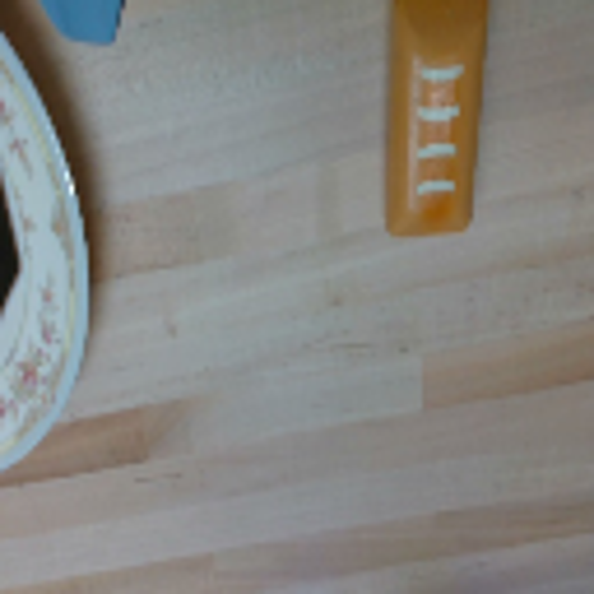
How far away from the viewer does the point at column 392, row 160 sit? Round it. About 13 in.
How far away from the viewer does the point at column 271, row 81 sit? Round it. About 13 in.
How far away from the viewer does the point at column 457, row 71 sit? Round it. About 12 in.
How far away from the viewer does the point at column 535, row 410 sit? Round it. About 16 in.
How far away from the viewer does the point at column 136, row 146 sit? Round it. About 13 in.
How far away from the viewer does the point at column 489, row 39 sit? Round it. About 12 in.
